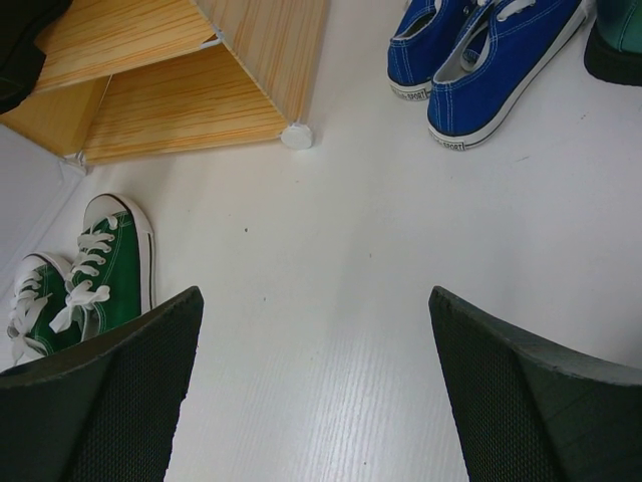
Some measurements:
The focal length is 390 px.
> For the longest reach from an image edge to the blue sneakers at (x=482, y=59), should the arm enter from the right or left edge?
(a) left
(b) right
(a) left
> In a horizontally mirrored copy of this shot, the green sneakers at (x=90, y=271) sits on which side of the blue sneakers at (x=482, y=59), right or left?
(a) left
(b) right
(b) right
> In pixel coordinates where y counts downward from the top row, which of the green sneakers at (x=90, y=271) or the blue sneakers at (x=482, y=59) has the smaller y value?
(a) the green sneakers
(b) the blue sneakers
(b) the blue sneakers
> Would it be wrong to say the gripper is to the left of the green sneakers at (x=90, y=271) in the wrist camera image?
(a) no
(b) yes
(b) yes
